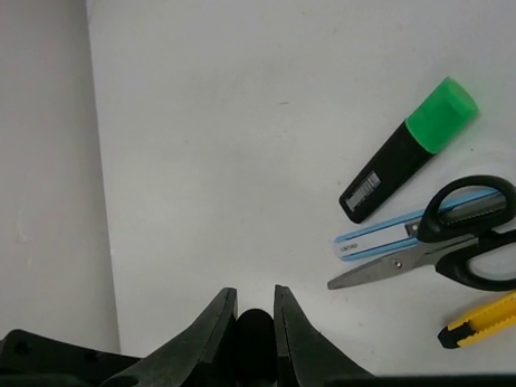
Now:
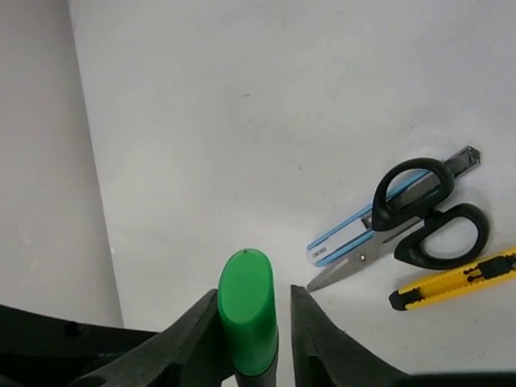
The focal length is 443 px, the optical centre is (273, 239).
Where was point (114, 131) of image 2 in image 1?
[126, 128]
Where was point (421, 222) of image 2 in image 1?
[474, 239]
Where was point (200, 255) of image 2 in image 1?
[213, 262]
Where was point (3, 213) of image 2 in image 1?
[2, 205]
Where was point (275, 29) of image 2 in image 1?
[321, 36]
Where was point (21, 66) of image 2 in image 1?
[31, 55]
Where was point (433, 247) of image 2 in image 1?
[484, 268]
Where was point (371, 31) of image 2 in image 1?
[430, 45]
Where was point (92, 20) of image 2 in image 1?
[111, 14]
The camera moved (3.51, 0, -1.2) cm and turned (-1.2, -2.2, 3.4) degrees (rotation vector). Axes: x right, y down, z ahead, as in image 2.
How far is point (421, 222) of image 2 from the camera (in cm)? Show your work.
In image 1: (474, 239)
Lens distortion: small
With the camera's turn undone = (474, 239) rotated by (1.2, 2.2, -3.4) degrees = (494, 217)
Shift in x = 494 - 421 = 73 px
Pixels from centre = 494 - 273 = 221 px
Depth = (focal length * move right - pixels from centre * move ahead) / shift = (443 * 3.51 - 221 * (-1.2)) / 73 = (1554.93 - (-265.2)) / 73 = 1820.13 / 73 = 24.9 cm
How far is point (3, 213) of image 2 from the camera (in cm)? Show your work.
In image 1: (2, 205)
Lens distortion: small
With the camera's turn undone = (2, 205) rotated by (1.2, 2.2, -3.4) degrees = (23, 212)
Shift in x = 23 - 3 = 20 px
Pixels from centre = 23 - 273 = -250 px
Depth = (focal length * move right - pixels from centre * move ahead) / shift = (443 * 3.51 - (-250) * (-1.2)) / 20 = (1554.93 - 300) / 20 = 1254.93 / 20 = 62.7 cm
